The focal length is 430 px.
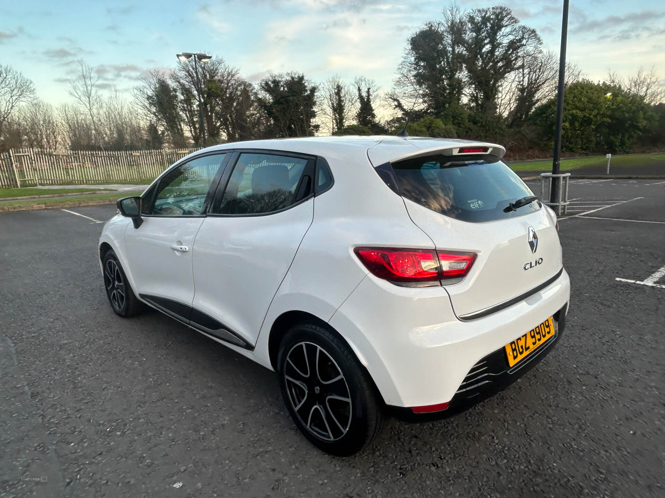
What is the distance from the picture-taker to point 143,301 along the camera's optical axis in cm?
387

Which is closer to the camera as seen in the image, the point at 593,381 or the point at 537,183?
the point at 593,381

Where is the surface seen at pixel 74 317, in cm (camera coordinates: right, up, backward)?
(-254, -68, -429)

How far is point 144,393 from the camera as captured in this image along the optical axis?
290cm

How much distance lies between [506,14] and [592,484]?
41879 mm

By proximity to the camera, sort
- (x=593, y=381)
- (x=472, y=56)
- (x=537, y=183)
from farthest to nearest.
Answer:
(x=472, y=56) > (x=537, y=183) > (x=593, y=381)

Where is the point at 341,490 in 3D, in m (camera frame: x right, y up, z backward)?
(0.04, -1.13, -2.04)

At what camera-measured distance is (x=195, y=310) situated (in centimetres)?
304

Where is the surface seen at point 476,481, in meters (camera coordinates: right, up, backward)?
(0.68, -1.11, -2.07)

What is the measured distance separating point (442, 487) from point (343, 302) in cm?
99

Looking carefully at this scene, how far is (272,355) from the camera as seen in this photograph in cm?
250

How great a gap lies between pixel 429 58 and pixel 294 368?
131 ft

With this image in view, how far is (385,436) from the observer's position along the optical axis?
2424 mm

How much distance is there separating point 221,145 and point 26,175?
78.2 ft

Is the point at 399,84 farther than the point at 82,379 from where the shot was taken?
Yes

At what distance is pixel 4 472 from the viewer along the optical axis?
2.18 meters

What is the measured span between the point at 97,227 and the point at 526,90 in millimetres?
37679

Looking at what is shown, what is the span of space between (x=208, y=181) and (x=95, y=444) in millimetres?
1762

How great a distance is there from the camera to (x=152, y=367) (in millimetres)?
3244

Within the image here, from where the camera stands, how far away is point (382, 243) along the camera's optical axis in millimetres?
1936

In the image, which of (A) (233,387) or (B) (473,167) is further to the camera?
(A) (233,387)

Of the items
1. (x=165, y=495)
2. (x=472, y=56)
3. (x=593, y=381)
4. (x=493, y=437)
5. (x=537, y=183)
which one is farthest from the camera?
(x=472, y=56)

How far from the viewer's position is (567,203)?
10609 mm
